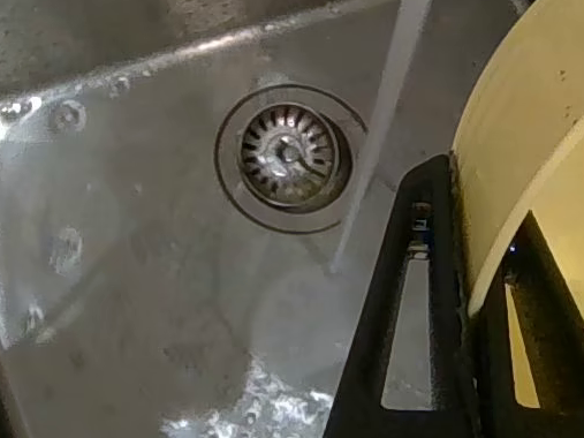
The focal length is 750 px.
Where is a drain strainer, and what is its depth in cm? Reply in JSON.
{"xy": [289, 129], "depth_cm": 56.3}
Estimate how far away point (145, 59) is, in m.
0.551
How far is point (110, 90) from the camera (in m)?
0.543
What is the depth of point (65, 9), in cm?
46.4
